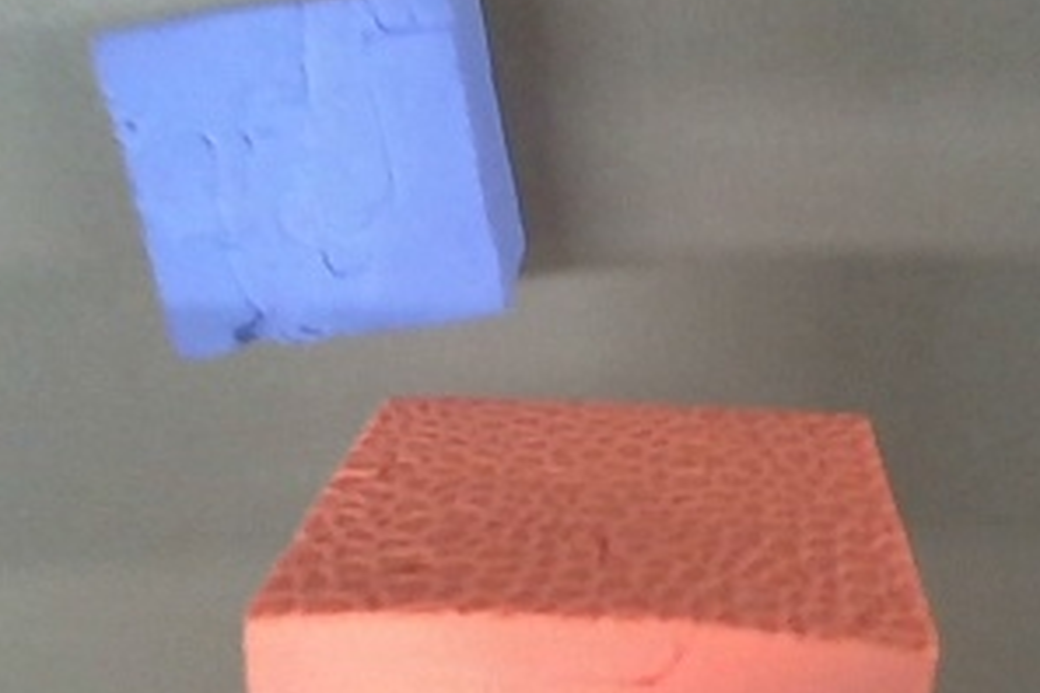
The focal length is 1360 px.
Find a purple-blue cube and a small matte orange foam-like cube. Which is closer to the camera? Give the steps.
Purple-blue cube: pixel (313, 145), depth ≈ 23.5 cm
Small matte orange foam-like cube: pixel (593, 656), depth ≈ 11.5 cm
Depths: 11.5 < 23.5
Closer: small matte orange foam-like cube
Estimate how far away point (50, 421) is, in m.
0.310
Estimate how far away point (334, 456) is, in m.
0.316
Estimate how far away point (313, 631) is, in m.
0.113
